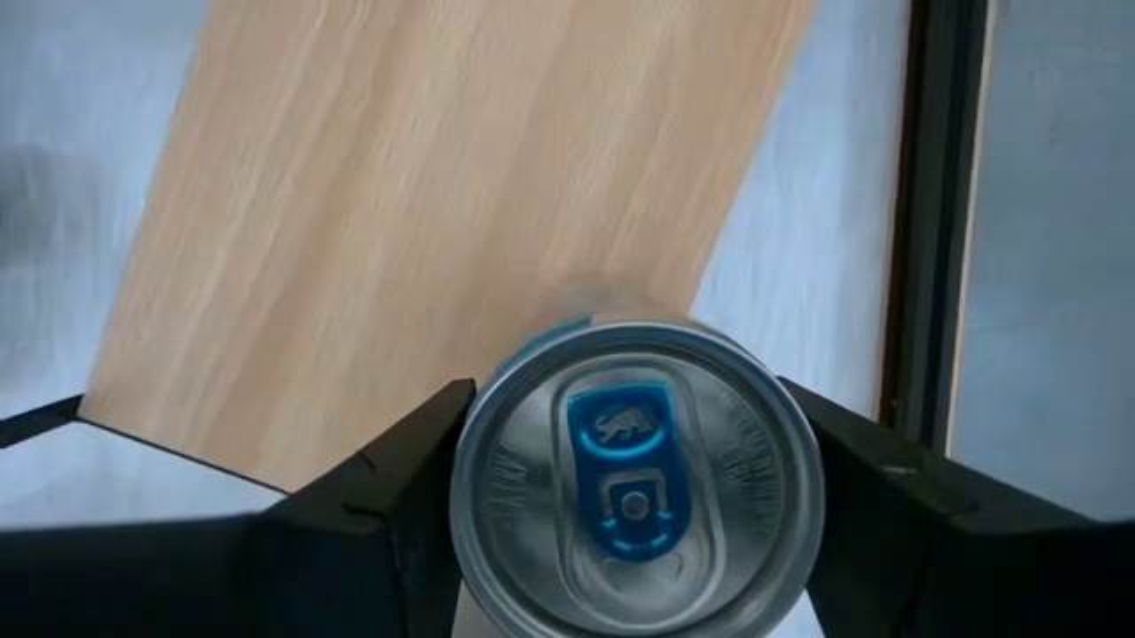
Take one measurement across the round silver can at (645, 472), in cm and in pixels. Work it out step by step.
Actual span ≈ 5.0 cm
Edges: (454, 472), (820, 472)
Apparent span = 820 - 454 = 366 px
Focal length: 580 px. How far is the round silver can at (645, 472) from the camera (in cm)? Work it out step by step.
Depth = focal length * actual span / apparent span = 580 * 5.0 / 366 = 7.9 cm
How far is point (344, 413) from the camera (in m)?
0.212
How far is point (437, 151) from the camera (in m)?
0.203
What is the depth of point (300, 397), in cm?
21.1
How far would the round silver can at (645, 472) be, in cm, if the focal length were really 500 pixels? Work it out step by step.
Depth = focal length * actual span / apparent span = 500 * 5.0 / 366 = 6.8 cm
